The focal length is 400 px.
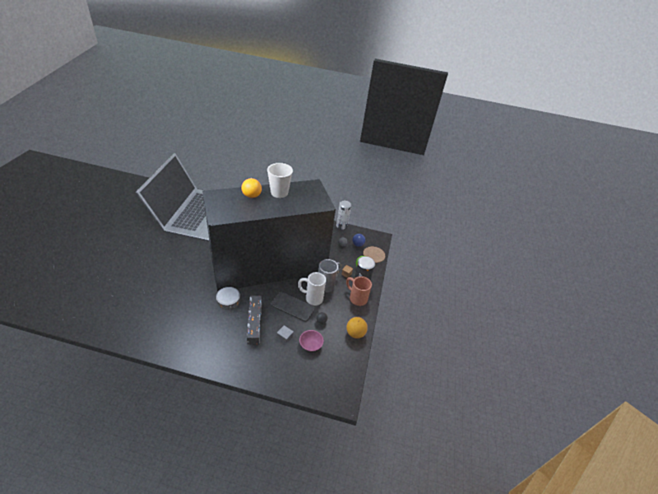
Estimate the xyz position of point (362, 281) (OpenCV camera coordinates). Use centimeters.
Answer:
(13.0, 13.7, 156.5)

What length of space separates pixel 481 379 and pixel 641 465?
1.158 m

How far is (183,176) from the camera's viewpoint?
74.70 inches

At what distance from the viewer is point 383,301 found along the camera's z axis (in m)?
2.604

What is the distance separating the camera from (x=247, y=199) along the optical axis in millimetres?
1433

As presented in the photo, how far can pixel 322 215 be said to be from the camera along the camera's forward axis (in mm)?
1439

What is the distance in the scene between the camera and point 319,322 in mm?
1456

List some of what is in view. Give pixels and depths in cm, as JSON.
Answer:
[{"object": "bowl", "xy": [311, 340], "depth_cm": 141.6}, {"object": "mug", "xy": [329, 277], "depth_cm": 153.0}, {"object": "block", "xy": [284, 333], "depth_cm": 140.6}, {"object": "can", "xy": [364, 267], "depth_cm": 154.4}]

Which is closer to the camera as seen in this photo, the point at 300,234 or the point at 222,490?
the point at 300,234

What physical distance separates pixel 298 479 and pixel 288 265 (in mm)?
997

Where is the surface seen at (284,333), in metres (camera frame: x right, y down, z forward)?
(-0.157, 0.304, 1.405)

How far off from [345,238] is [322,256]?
22.8 cm

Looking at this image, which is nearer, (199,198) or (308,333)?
(308,333)

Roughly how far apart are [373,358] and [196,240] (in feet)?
3.942

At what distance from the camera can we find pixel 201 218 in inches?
71.54

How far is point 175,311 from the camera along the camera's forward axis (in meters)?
1.451

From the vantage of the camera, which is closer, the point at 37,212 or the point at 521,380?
the point at 37,212

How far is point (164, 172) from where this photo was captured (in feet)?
5.834
